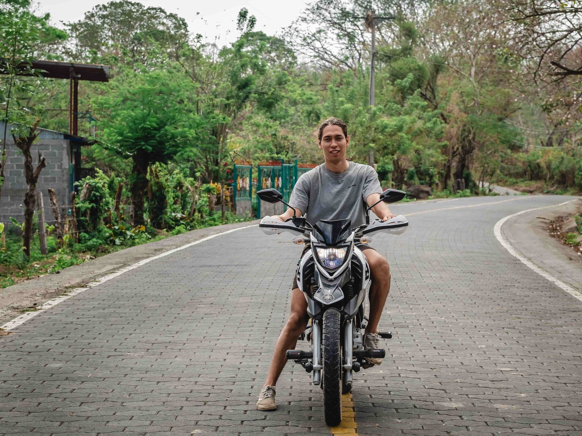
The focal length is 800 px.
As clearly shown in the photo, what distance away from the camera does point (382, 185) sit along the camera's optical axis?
4244 centimetres

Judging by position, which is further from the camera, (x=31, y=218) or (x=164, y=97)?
(x=164, y=97)

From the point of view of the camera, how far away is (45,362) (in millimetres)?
6445

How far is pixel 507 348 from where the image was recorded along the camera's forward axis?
7.13 metres

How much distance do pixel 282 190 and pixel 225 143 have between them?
7.85 m

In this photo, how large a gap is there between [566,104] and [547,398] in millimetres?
19819

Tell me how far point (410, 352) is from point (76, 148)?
2163cm

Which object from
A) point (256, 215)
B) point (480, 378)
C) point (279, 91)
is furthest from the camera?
point (279, 91)

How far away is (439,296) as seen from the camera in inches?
398

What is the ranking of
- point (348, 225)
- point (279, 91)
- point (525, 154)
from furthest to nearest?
point (525, 154) > point (279, 91) > point (348, 225)

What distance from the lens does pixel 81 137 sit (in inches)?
1017

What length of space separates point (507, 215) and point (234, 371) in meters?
23.8

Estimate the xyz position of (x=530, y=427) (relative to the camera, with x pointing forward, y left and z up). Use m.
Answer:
(4.80, -1.46, -1.27)

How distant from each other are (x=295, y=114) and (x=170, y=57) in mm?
7705

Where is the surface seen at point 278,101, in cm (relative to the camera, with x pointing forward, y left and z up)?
(3641, 55, 531)

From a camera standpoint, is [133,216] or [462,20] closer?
[133,216]

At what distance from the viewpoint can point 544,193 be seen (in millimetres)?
65589

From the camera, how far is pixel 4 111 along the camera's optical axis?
14090mm

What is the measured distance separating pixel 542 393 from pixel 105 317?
4.71m

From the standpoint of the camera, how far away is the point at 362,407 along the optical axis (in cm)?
526

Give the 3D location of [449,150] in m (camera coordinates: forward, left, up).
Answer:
(51.61, -10.30, 4.43)

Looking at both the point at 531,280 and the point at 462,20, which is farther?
the point at 462,20

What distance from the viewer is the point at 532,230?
22.4 m
